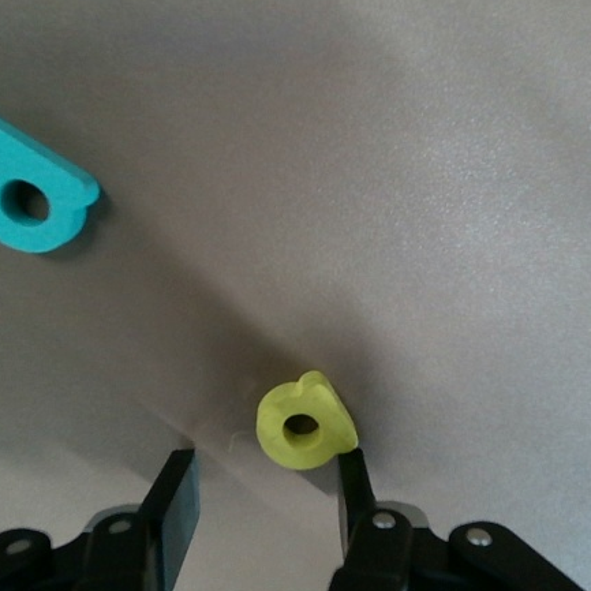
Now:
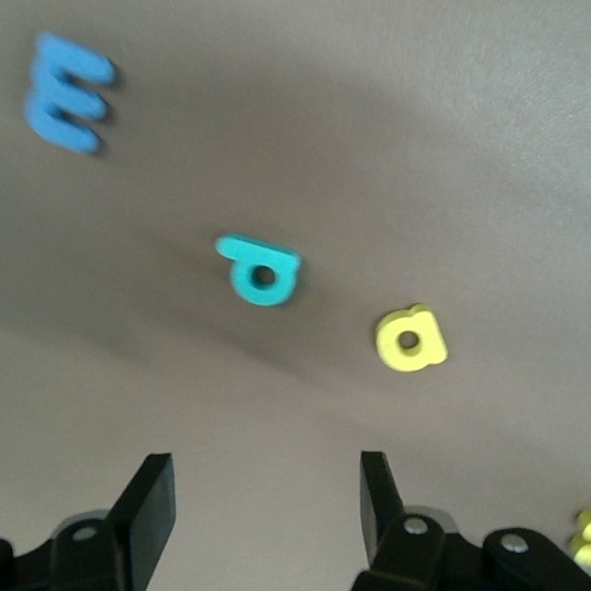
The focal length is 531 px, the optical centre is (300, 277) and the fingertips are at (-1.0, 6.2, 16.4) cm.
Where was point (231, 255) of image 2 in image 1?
out of view
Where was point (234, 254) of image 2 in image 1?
out of view
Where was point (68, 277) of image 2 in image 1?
out of view
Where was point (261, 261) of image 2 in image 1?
[28, 174]
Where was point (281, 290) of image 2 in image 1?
[54, 233]
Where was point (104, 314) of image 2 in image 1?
out of view
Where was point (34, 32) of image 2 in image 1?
out of view
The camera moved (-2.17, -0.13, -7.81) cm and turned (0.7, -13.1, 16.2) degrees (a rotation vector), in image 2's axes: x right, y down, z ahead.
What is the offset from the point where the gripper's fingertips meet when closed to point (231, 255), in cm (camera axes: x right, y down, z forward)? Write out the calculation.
In image 1: out of view, so can't triangulate
Estimated depth ≈ 20.9 cm
Right of the camera = (x - centre x) * depth / focal length = (231 - 300) * 20.9 / 531 = -2.7 cm
Down from the camera = (y - centre y) * depth / focal length = (255 - 277) * 20.9 / 531 = -0.9 cm
From the fingertips = (right, down, depth) - fingertips = (-2.7, -0.9, 20.9) - (-1.0, 6.2, 16.4) = (-1.7, -7.1, 4.5) cm
Would closing now pinch that exact spot? no
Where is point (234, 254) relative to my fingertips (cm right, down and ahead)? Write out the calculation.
In image 1: out of view, so can't triangulate
Estimated depth ≈ 20.9 cm
Right of the camera = (x - centre x) * depth / focal length = (234 - 300) * 20.9 / 531 = -2.6 cm
Down from the camera = (y - centre y) * depth / focal length = (254 - 277) * 20.9 / 531 = -0.9 cm
From the fingertips = (right, down, depth) - fingertips = (-2.6, -0.9, 20.9) - (-1.0, 6.2, 16.4) = (-1.6, -7.1, 4.5) cm
Would closing now pinch that exact spot? no
